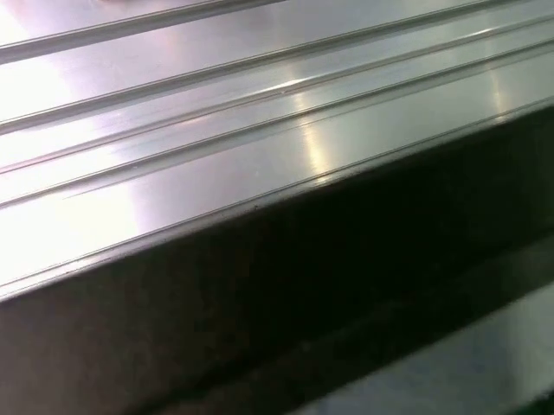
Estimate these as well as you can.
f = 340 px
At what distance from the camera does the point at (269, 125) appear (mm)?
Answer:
206 mm.
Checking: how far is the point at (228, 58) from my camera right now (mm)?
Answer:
200 mm.
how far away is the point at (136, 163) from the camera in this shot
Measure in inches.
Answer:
7.5 in.
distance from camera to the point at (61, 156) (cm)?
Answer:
18.3 cm.
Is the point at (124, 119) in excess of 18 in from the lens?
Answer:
No.
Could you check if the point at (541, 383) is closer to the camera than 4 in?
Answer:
No.
